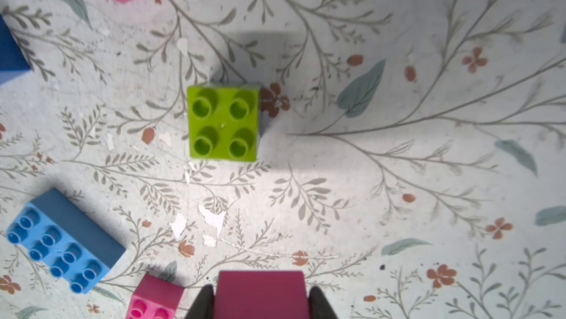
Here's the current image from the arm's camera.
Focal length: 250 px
1. If the goal is to get the blue brick @ (x=64, y=240) nearer the photo's vertical midline, should I tap its left or right side?
left
2. Which direction, left or right, in the image should the blue brick @ (x=64, y=240) be carried to place it onto the pink end brick @ (x=157, y=296)?
right
3. Which half, bottom or top, does the pink end brick @ (x=157, y=296) occupy after the frame is given a three-quarter turn anticlockwise?
top
4. Does `assert z(the lime green brick @ (x=223, y=109)) >= z(the blue brick @ (x=64, y=240))` pass, with z the distance along the camera's optical axis?
no
